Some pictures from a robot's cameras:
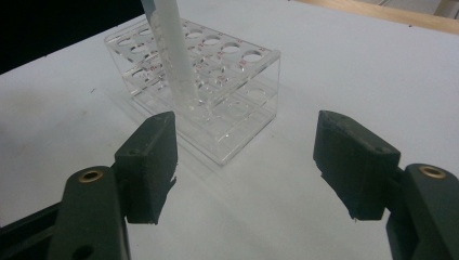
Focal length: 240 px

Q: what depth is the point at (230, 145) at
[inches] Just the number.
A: 8.5
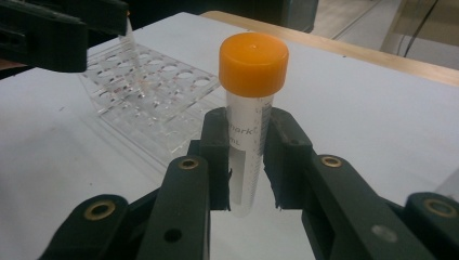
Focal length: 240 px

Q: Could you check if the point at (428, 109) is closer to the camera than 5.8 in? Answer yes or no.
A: no
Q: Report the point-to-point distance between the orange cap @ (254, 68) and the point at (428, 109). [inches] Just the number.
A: 13.6
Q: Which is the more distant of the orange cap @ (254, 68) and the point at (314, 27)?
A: point at (314, 27)
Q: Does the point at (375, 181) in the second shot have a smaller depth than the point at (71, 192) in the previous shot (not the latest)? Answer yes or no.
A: no
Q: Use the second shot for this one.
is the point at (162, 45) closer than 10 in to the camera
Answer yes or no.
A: no
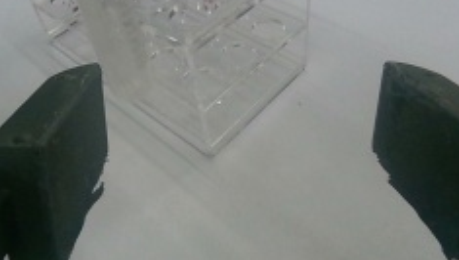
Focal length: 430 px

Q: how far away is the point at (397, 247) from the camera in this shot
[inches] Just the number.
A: 7.0
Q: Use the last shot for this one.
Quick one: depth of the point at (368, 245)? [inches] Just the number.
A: 7.0
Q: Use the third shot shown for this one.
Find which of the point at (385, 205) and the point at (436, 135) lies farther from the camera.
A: point at (385, 205)
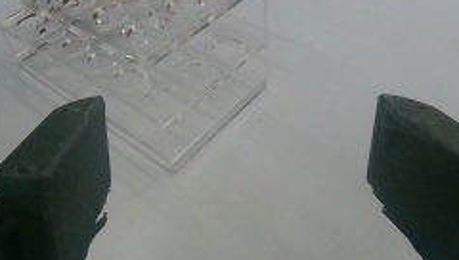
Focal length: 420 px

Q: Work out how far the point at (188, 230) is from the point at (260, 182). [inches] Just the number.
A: 1.7
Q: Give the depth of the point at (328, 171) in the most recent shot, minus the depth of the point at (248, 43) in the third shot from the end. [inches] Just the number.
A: 5.7
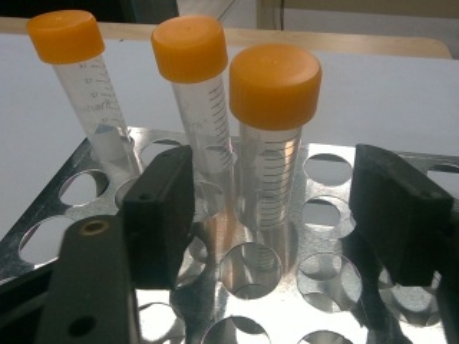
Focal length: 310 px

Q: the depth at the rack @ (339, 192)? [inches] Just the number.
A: 4.1
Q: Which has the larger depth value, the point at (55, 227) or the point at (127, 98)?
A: point at (127, 98)
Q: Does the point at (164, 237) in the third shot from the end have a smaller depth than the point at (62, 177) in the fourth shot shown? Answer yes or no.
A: no
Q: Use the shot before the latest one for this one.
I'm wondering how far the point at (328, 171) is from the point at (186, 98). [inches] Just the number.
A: 3.1
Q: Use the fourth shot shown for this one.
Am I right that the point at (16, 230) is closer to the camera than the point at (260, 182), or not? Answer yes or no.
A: yes
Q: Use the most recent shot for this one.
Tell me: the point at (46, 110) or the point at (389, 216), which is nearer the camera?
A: point at (389, 216)
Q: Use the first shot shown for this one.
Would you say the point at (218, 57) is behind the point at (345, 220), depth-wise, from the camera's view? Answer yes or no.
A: yes
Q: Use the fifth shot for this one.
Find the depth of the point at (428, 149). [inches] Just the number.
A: 8.9
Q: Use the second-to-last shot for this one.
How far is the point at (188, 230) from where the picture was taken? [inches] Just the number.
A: 7.5
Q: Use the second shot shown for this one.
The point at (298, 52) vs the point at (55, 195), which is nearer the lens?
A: point at (55, 195)
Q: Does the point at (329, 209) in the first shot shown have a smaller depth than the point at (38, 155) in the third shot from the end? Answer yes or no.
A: no
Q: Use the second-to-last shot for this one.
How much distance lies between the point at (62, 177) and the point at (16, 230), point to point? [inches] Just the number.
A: 0.5
